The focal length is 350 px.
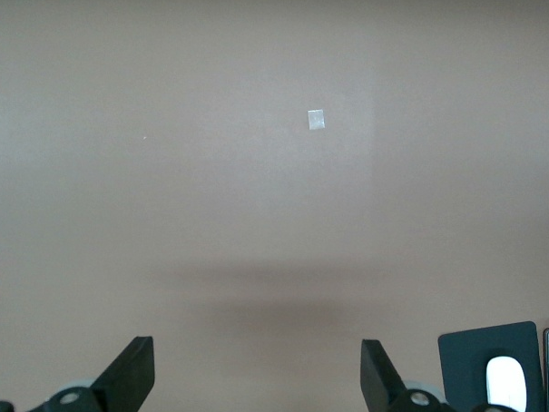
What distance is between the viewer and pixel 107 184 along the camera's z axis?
0.58 meters

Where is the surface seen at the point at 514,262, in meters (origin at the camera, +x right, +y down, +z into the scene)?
(0.391, 0.092, 0.560)

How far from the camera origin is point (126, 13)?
0.56 meters

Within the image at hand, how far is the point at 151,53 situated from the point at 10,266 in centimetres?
42.8

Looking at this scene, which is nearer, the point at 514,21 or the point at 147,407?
the point at 514,21

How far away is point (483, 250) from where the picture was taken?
56.1cm

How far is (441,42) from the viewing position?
542 millimetres

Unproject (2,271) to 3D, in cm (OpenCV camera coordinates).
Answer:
(-46.3, 11.2, 59.8)

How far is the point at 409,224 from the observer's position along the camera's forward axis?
0.56 meters

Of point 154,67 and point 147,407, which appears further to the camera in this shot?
point 147,407

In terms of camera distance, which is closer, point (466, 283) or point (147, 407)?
point (466, 283)

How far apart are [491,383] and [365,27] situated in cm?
60.7

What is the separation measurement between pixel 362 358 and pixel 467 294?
0.51 metres

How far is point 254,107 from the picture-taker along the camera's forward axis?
22.12 inches

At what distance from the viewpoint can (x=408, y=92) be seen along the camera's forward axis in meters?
0.55

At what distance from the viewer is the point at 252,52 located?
0.56 meters

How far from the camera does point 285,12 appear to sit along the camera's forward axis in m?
0.55

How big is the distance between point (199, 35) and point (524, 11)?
1.642 ft

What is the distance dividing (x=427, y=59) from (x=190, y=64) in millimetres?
373

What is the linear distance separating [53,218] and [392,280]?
0.57 meters

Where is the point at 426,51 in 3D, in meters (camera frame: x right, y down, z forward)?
(0.236, -0.241, 0.544)
